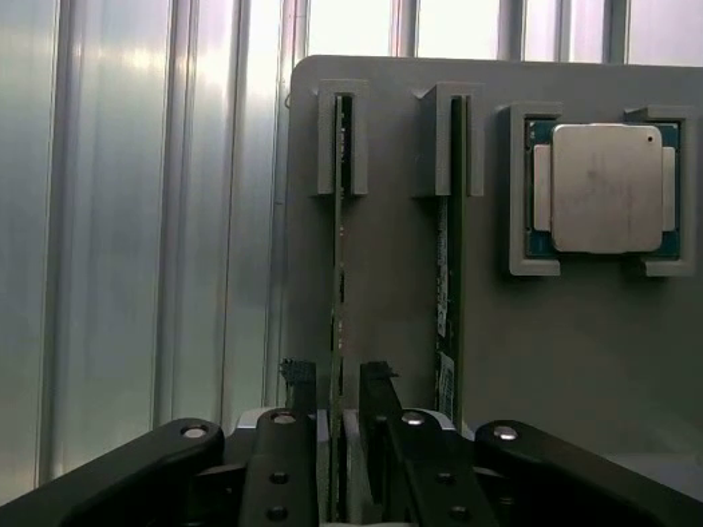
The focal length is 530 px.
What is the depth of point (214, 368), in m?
0.19
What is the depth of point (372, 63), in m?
0.19
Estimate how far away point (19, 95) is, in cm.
18.6
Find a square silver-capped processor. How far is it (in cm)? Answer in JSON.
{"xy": [607, 165], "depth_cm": 17.3}
